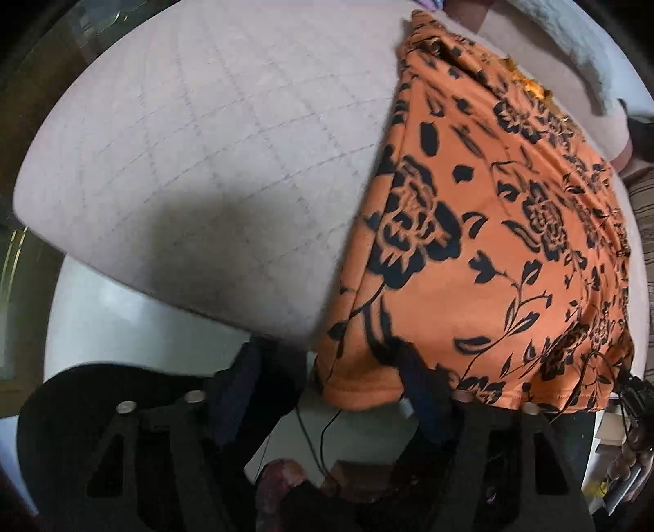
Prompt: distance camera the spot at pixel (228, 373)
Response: 8.8 centimetres

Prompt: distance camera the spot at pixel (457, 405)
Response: 6.6 centimetres

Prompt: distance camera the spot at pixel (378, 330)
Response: 12.2 centimetres

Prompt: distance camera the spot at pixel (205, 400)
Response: 7.1 centimetres

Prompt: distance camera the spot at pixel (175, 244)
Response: 10.7 centimetres

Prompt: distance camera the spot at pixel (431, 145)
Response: 13.2 centimetres

